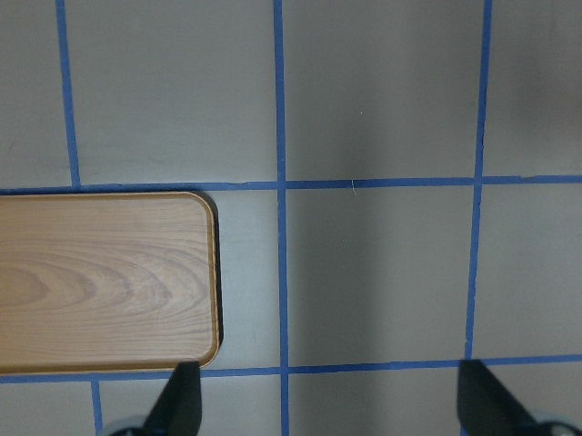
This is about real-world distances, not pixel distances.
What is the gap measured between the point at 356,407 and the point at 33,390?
16.47 inches

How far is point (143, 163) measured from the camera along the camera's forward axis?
0.499 m

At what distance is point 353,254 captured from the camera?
528 millimetres

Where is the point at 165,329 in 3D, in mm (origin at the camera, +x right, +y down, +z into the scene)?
(-162, 141, 529)

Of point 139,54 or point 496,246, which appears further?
point 496,246

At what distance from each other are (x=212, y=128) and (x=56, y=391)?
39.2 cm

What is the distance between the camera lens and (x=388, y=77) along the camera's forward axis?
497mm

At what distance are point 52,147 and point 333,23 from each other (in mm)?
358

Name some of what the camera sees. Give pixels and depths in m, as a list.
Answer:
- wooden tray (100, 282): 0.516 m

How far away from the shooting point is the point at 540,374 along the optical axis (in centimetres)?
56.6

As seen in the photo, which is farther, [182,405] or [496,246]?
[496,246]

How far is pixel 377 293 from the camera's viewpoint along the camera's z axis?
0.538 m

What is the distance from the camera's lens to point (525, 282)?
1.786ft

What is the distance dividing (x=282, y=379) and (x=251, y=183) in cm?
25.8

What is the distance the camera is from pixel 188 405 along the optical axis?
132mm

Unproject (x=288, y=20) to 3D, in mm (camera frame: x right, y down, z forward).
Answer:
(-7, -226, 482)

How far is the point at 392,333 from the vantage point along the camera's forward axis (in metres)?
0.547

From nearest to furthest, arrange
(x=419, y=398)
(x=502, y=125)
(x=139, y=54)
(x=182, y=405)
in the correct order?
(x=182, y=405), (x=139, y=54), (x=502, y=125), (x=419, y=398)
